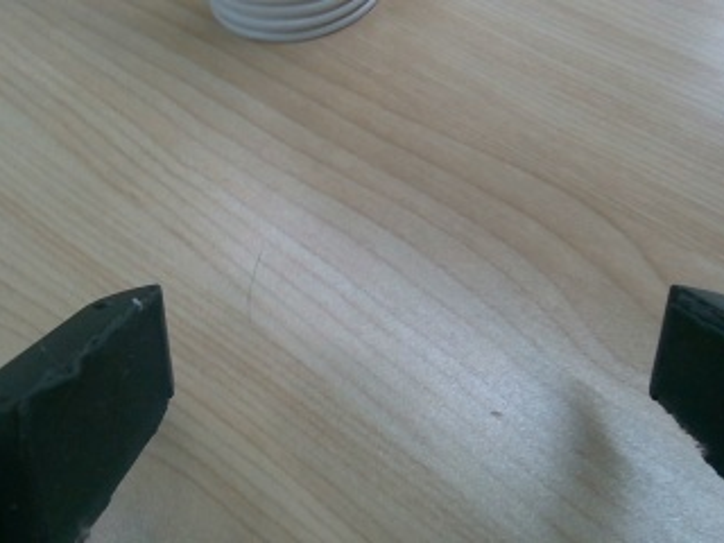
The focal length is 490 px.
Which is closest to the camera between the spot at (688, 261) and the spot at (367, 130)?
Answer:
the spot at (688, 261)
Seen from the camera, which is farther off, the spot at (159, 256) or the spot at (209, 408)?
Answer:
the spot at (159, 256)
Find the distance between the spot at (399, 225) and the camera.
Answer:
14.1 centimeters
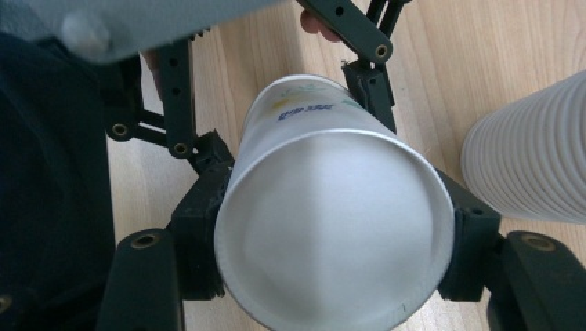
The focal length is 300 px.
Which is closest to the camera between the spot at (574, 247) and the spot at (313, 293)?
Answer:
the spot at (313, 293)
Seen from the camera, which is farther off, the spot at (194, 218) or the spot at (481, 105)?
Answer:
the spot at (481, 105)
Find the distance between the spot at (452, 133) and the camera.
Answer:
19.8 centimeters
